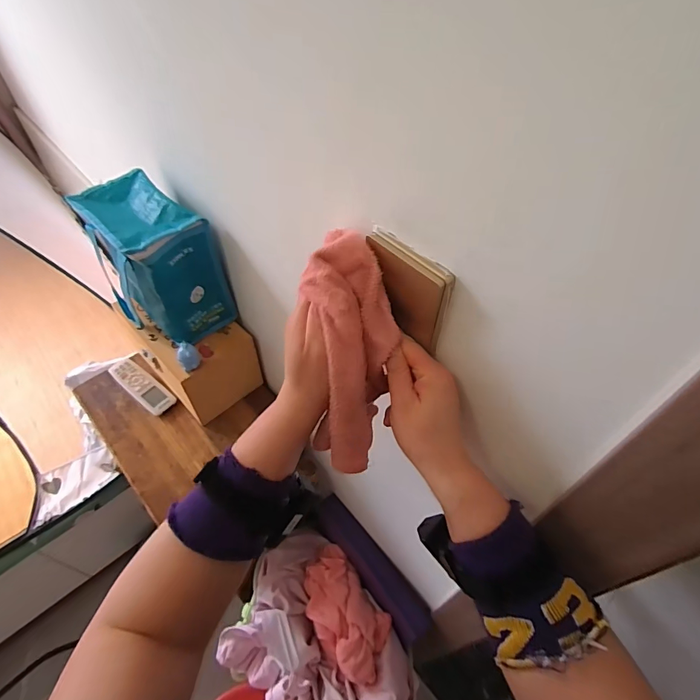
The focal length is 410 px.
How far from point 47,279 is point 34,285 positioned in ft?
0.173

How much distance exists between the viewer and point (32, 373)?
4.319ft

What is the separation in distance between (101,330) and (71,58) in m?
0.834

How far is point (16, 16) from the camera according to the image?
1131 mm

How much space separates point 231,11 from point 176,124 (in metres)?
0.395

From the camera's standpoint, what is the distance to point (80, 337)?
4.558ft

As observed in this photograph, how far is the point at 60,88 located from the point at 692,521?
1.734 m

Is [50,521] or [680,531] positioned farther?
[50,521]

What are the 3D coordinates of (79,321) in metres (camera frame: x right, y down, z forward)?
(-0.935, -0.097, 1.412)

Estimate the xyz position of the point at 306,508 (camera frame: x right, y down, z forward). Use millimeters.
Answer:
(-42, 156, 401)

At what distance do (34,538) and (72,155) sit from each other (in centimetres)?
115.9

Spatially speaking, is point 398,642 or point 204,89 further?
point 204,89

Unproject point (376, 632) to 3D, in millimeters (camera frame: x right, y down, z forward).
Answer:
(51, 550, 796)

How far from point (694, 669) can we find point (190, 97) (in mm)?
2358

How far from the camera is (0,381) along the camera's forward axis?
4.236ft

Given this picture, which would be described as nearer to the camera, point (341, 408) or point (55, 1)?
point (341, 408)

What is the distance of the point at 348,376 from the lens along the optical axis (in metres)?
0.337

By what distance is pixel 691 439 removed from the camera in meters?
0.213

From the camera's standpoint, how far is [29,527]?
1.026 m

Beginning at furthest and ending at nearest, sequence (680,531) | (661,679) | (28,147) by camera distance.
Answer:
(28,147) > (661,679) > (680,531)

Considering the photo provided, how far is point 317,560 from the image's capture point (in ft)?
2.954

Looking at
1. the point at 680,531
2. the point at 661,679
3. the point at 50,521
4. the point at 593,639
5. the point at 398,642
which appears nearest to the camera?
the point at 680,531

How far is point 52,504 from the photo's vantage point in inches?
40.73
